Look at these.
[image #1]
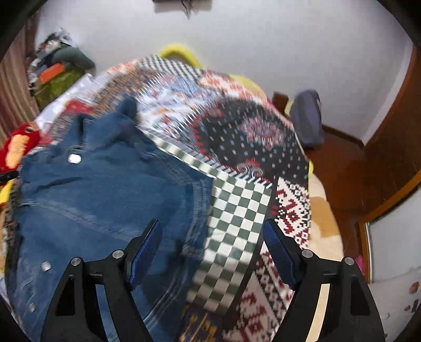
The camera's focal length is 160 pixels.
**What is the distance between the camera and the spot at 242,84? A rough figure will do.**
About 0.46m.

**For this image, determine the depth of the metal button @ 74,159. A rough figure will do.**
0.19m.

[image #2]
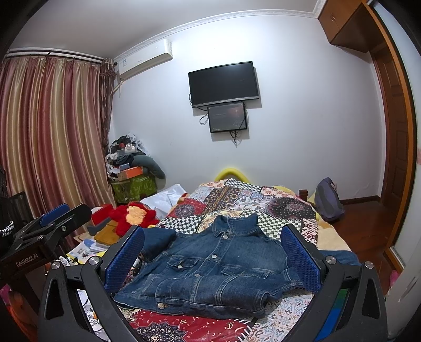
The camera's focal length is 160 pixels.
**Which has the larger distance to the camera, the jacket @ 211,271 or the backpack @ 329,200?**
The backpack lies farther out.

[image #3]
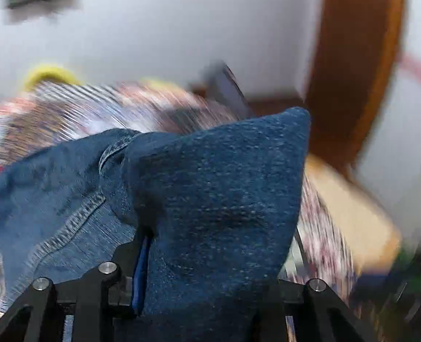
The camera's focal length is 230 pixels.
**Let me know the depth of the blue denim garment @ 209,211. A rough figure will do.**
Roughly 0.07m.

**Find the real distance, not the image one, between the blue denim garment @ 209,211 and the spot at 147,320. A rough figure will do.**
Roughly 0.05m in a straight line.

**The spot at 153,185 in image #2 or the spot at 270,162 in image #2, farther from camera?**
The spot at 153,185 in image #2, by depth.

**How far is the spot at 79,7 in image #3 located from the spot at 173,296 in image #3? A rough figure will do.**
Looks like 1.38m.

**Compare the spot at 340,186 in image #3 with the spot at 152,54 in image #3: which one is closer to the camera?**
The spot at 340,186 in image #3, by the look of it.

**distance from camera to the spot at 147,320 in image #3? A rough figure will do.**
Around 0.07m.

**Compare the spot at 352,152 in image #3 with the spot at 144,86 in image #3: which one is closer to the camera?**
Should be the spot at 144,86 in image #3.

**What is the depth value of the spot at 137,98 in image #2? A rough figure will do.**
Depth: 1.91m.

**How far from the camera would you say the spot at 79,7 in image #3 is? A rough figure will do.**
It's 0.83m away.

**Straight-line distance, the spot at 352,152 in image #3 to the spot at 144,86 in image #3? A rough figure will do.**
Approximately 1.19m.

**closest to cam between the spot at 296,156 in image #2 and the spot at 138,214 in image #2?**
The spot at 138,214 in image #2 is closer to the camera.

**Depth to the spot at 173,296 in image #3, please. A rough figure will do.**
Its depth is about 0.07m.

